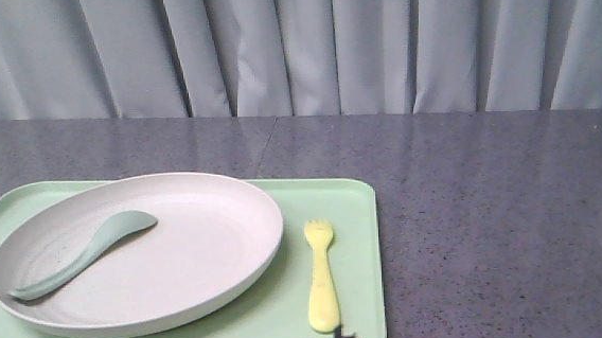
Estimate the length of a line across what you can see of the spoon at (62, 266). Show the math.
Physical size ≈ 13.4 cm
Endpoints: (16, 297), (144, 213)
Size in pixels = √((144 − 16)² + (297 − 213)²) = 153 px
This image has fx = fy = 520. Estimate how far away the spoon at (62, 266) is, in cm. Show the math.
Depth = focal length × physical size ÷ size in pixels = 520 × 13.4 ÷ 153 = 45.5 cm
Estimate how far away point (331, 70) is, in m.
0.730
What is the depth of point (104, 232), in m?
0.458
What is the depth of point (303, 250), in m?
0.452
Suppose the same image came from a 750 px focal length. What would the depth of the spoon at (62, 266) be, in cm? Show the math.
Depth = focal length × physical size ÷ size in pixels = 750 × 13.4 ÷ 153 = 65.7 cm
